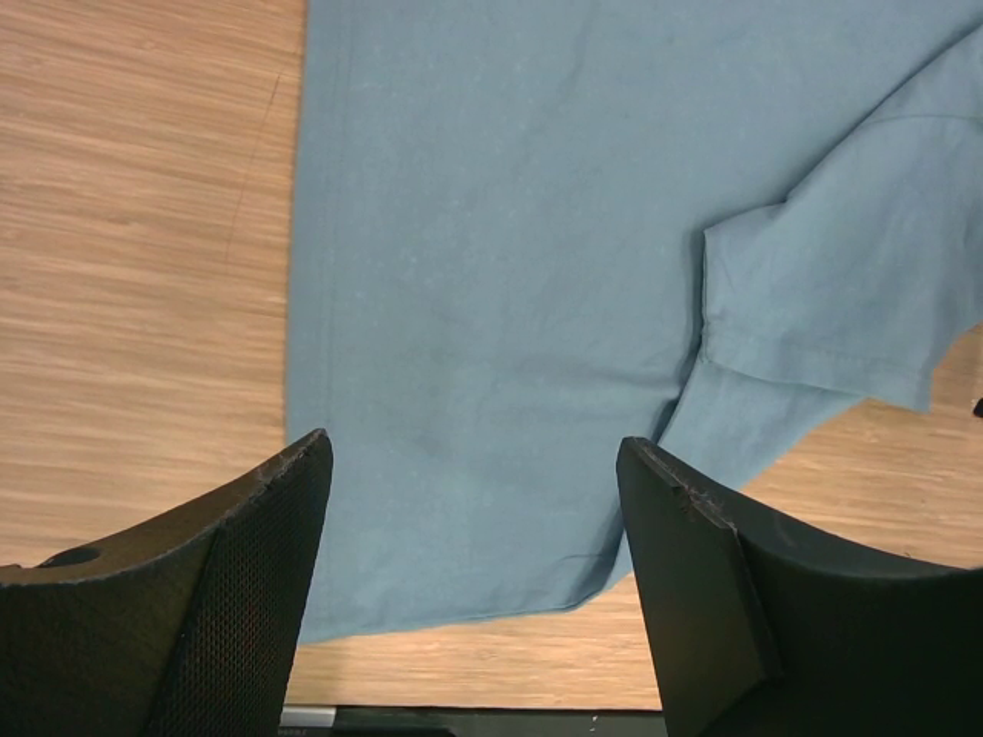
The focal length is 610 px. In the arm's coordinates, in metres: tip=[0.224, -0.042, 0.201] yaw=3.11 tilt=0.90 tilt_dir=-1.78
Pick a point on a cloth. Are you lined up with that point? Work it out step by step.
Cloth: pixel (513, 303)
Where the gripper would land if it went straight down: (409, 408)
Error right in the picture ≈ 0.059 m
Error up in the picture ≈ 0.059 m
Picture right, in the arm's axes = (cos(yaw), sin(yaw)) = (cos(3.11), sin(3.11)) = (-1.000, 0.032)
Picture up, in the arm's axes = (-sin(yaw), cos(yaw)) = (-0.032, -1.000)
Move = error right · picture right + error up · picture up = 0.059 · (-1.000, 0.032) + 0.059 · (-0.032, -1.000) = (-0.061, -0.057) m
Target = tip + move = (0.224, -0.042) + (-0.061, -0.057) = (0.163, -0.099) m
Length of the move = √((-0.061)² + (-0.057)²) = 0.083 m
Lined up (within 0.02 m)? 0.083 ≥ 0.02, so no
